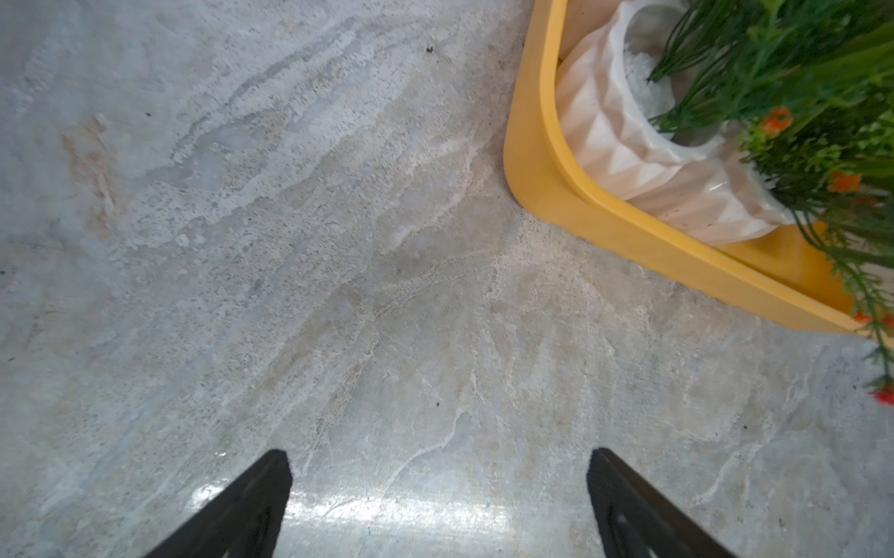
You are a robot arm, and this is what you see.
Q: How far must the jaws travel forward to reach the level of the yellow box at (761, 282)? Use inches. Use a full sentence.
A: Projected onto the approach axis, the distance from the fingertips to the yellow box comes to 3.7 in.
Q: Please say whether the yellow box lies to the right of the robot's hand. Write 1 for yes and 0 for no.
A: 1
